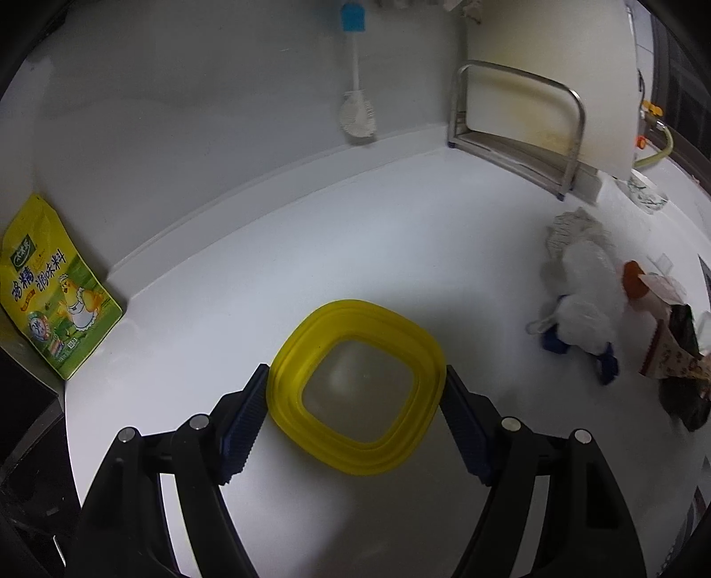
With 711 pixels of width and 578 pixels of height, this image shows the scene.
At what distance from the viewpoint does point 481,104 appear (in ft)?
1.022

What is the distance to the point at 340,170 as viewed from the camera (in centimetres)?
31.9

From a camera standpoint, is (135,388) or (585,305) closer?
(585,305)

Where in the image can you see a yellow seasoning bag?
[49,294]

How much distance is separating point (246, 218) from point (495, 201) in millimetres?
295

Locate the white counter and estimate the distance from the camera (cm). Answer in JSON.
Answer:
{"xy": [267, 249], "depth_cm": 25.3}

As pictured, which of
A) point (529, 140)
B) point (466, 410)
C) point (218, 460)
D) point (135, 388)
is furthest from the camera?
point (529, 140)

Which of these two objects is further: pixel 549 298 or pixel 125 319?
pixel 125 319

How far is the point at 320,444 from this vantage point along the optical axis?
0.326 feet

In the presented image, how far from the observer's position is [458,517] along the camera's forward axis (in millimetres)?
105

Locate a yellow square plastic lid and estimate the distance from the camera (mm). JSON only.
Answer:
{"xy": [285, 383], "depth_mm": 111}

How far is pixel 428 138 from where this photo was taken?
1.226ft

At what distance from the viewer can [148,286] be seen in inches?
9.35

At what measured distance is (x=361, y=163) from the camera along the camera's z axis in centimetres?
33.2

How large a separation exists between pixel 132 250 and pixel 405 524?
0.328 meters

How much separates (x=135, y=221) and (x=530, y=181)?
20.18 inches

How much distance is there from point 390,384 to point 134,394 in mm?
206

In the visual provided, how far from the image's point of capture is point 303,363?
4.70 inches

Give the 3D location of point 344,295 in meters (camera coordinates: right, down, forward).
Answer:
(-0.009, -0.003, 0.210)

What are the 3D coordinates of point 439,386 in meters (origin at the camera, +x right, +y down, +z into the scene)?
(0.034, 0.035, 0.103)
